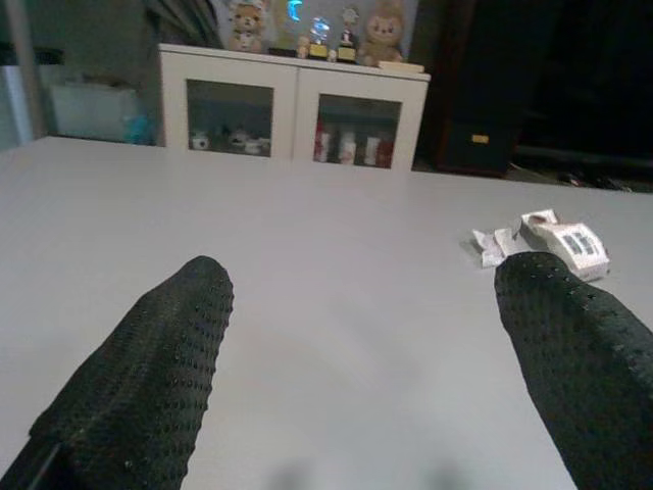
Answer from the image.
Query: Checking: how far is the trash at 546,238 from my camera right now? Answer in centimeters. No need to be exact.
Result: Its depth is about 50 cm.
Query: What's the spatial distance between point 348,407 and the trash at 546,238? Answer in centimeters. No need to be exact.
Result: Estimated: 37 cm.
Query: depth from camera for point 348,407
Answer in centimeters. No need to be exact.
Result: 25 cm from the camera.
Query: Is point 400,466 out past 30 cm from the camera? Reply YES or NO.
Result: NO
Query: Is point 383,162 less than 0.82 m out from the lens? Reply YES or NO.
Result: NO
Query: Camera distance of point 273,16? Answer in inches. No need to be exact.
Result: 52 in from the camera.
